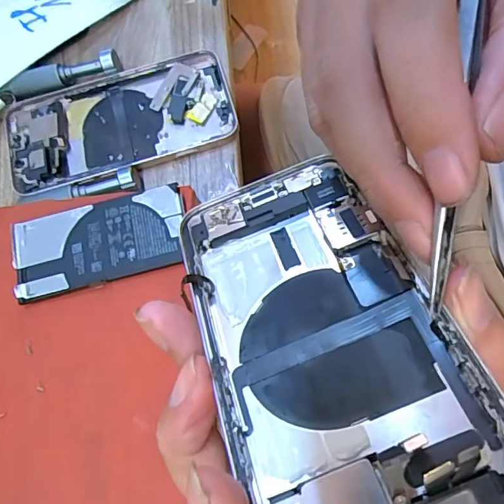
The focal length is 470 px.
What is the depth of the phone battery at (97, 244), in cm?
23.8
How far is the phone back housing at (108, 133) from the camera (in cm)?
30.8
